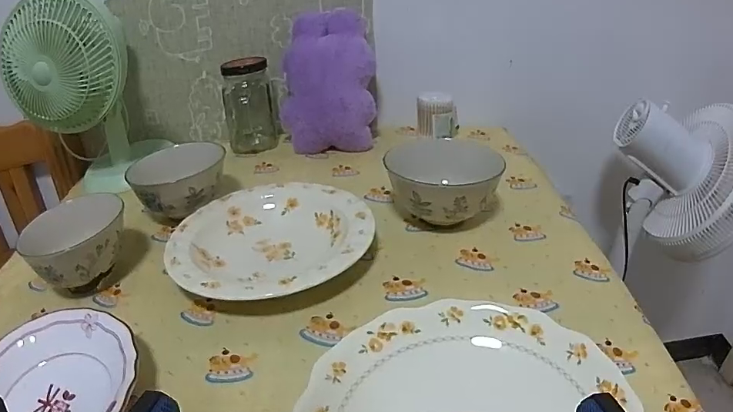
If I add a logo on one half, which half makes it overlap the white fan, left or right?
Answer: Right
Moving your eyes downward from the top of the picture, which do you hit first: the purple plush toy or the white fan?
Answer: The purple plush toy
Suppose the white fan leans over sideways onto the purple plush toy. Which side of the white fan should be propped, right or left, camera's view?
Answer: Left
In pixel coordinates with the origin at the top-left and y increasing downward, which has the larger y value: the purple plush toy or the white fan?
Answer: The white fan
